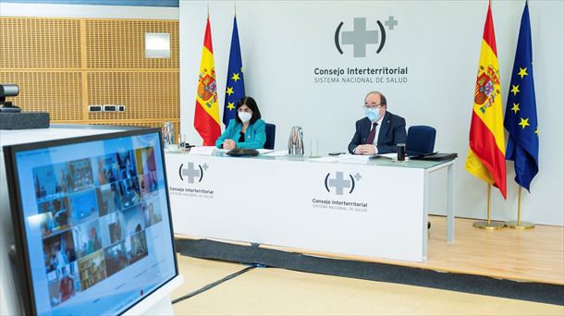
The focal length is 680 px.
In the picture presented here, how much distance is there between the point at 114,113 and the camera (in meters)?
8.79

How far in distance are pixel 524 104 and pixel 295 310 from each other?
315 cm

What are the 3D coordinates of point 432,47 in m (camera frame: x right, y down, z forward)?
(1.49, -1.10, 6.79)

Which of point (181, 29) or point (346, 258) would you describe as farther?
point (181, 29)

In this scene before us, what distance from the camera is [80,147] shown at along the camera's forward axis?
1447 mm

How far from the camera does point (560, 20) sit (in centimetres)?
622

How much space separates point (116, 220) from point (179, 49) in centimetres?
713

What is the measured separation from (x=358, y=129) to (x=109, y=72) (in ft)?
13.0

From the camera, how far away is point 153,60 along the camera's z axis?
28.8 feet

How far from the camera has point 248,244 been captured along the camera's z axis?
5527mm

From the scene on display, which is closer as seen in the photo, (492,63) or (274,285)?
(274,285)

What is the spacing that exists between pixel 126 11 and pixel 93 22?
43 centimetres

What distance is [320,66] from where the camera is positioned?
7.39 metres

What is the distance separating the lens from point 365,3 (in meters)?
7.08

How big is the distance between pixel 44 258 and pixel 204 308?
3.11 m

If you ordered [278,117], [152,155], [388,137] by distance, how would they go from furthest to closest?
[278,117] → [388,137] → [152,155]

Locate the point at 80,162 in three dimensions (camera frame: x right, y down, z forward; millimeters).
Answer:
(-426, 9, 1447)

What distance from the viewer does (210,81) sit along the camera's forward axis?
7.72 metres

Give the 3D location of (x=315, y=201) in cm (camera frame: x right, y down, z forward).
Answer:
(26, 33, 521)

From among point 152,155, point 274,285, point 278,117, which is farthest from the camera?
point 278,117

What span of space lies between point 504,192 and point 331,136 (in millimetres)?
1985

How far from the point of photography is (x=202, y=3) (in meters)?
8.07

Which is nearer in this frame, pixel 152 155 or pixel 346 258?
pixel 152 155
